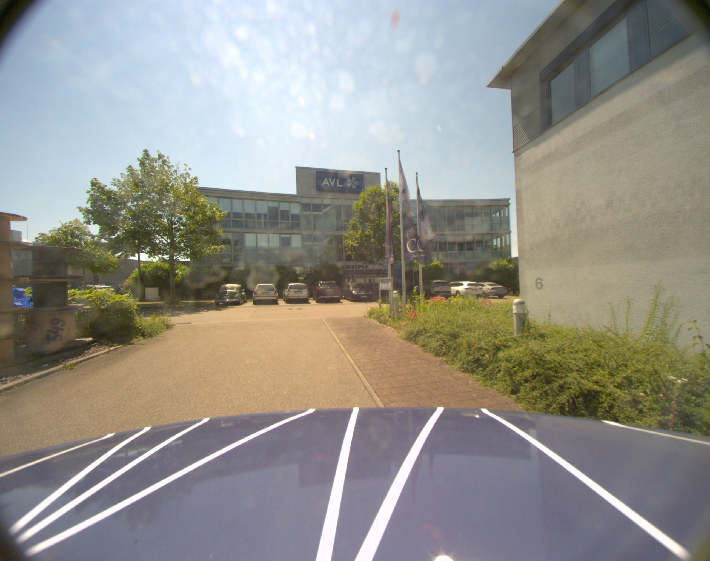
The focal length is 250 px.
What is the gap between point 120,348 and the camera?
21.2 ft

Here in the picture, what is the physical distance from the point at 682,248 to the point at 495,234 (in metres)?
30.7

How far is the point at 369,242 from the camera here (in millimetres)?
20479

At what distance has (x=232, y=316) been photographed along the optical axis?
41.2 ft

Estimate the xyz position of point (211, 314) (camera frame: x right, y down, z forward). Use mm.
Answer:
(-7784, 1669, 13377)

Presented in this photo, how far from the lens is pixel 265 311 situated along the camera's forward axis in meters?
14.6

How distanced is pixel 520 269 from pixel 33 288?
13185 millimetres

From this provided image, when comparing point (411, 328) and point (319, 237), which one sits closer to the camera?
point (411, 328)

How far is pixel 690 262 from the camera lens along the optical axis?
4.94 meters

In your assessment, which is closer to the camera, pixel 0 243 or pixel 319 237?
pixel 0 243

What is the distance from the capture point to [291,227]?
27.8 m

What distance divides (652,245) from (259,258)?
2731 cm

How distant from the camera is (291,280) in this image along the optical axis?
77.8 ft

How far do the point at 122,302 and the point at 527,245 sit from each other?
1279 centimetres

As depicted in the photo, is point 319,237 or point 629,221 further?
point 319,237

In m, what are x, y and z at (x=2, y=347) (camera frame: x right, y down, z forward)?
(-6.32, 1.14, 4.45)

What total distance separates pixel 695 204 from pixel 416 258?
6153mm

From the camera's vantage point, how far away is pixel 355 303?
1908 centimetres

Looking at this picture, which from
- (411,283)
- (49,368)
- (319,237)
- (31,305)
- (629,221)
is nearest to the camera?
(49,368)

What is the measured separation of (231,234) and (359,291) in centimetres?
1578

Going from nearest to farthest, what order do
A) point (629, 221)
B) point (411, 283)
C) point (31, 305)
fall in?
1. point (629, 221)
2. point (31, 305)
3. point (411, 283)

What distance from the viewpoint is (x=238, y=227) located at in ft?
86.1

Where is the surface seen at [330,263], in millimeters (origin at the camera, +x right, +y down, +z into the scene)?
(-2613, -2003, 25300)
